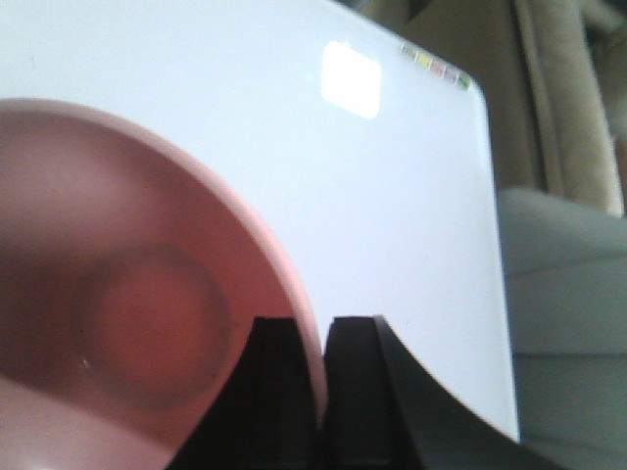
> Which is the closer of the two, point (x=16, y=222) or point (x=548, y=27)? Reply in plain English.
In the depth comparison of point (x=16, y=222) and point (x=548, y=27), the closer one is point (x=16, y=222).
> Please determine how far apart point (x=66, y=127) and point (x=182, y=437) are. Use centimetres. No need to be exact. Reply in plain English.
Measured in 3D, the distance from point (x=66, y=127) to point (x=182, y=437) is 10 centimetres.
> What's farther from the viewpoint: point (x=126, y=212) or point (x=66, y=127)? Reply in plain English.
Comparing point (x=126, y=212) with point (x=66, y=127), the object at greater depth is point (x=126, y=212).
